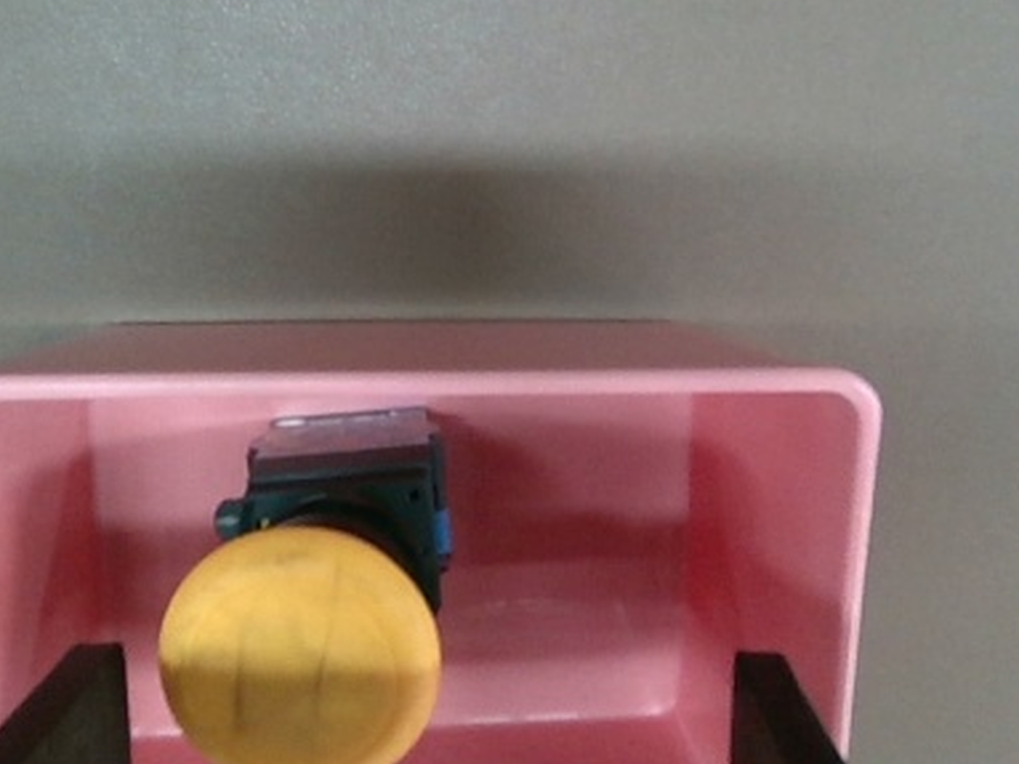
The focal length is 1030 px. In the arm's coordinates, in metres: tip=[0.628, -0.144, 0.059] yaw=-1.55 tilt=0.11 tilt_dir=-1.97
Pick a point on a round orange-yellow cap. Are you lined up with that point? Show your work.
Round orange-yellow cap: at (299, 653)
Spot straight below the gripper: (426, 531)
Gap right in the image ≈ -0.019 m
Gap up in the image ≈ 0.018 m (as if seen from straight overhead; perspective puts the point's pixel below the landing spot)
Image right, in the arm's axes = (cos(yaw), sin(yaw)) = (cos(-1.55), sin(-1.55)) = (0.021, -1.000)
Image up, in the arm's axes = (-sin(yaw), cos(yaw)) = (1.000, 0.021)
Move = gap right × image right + gap up × image up = -0.019 × (0.021, -1.000) + 0.018 × (1.000, 0.021) = (0.018, 0.019) m
Goal = tip + move = (0.628, -0.144) + (0.018, 0.019) = (0.646, -0.125) m
Length of the move = √(0.018² + 0.019²) = 0.026 m
Lined up (within 0.02 m)? 0.026 ≥ 0.02, so no
